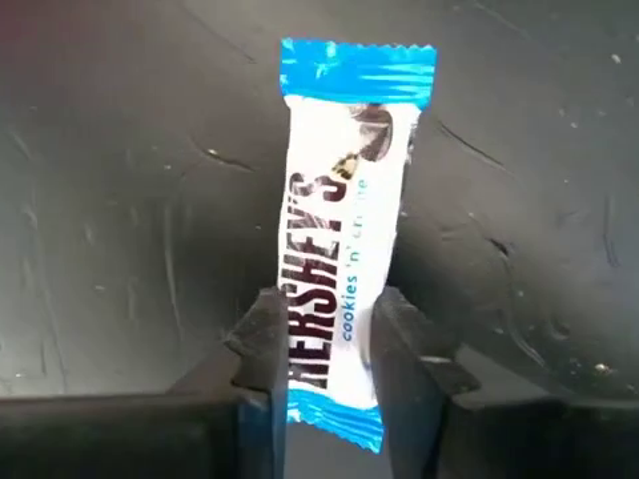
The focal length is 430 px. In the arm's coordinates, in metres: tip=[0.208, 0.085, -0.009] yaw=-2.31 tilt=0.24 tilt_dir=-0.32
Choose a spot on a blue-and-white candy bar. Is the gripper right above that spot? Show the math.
Blue-and-white candy bar: pixel (345, 200)
Spot straight below the gripper: (334, 309)
Error right in the image ≈ 0.002 m
Error up in the image ≈ 0.028 m
Image right, in the arm's axes = (cos(yaw), sin(yaw)) = (cos(-2.31), sin(-2.31)) = (-0.674, -0.739)
Image up, in the arm's axes = (-sin(yaw), cos(yaw)) = (0.739, -0.674)
Move = error right * image right + error up * image up = 0.002 * (-0.674, -0.739) + 0.028 * (0.739, -0.674) = (0.019, -0.020) m
Target = tip + move = (0.208, 0.085) + (0.019, -0.020) = (0.227, 0.065) m
Length of the move = sqrt(0.019^2 + (-0.020)^2) = 0.028 m
Lined up (within 0.02 m)? 0.028 >= 0.02, so no
